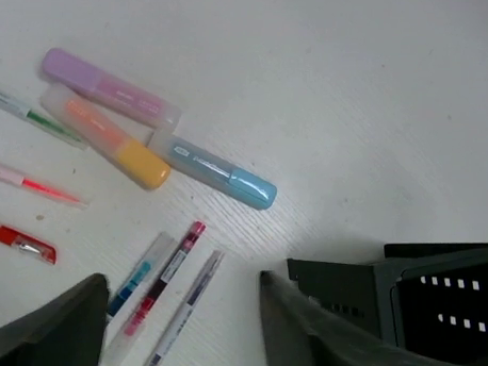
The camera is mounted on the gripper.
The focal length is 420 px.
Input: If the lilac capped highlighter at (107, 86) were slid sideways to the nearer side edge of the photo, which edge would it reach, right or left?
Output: Left.
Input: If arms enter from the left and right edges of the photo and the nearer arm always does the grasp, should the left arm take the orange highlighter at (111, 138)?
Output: Yes.
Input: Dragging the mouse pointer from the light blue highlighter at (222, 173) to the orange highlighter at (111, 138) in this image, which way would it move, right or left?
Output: Left.
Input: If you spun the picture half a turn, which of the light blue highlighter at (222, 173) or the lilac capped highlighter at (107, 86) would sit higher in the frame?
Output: The light blue highlighter.
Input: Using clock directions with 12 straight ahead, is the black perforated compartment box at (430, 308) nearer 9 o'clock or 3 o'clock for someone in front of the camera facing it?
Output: 9 o'clock.
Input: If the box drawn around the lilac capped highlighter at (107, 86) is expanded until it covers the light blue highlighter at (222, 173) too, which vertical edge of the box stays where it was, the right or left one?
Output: Left.
